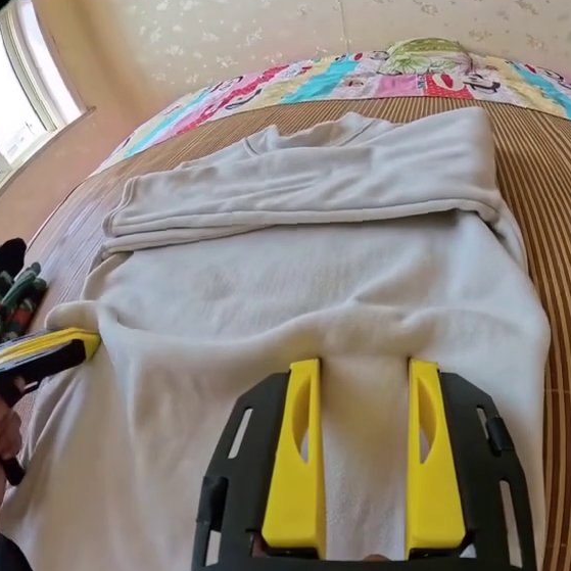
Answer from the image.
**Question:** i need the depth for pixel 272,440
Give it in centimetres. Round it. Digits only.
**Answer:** 8

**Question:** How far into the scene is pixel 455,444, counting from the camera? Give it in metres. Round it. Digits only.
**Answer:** 0.06

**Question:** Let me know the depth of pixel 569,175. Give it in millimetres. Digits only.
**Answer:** 235

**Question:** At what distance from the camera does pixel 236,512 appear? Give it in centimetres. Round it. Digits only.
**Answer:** 6

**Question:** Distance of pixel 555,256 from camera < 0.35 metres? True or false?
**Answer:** true

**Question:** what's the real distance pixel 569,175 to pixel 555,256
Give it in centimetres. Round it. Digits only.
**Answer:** 19

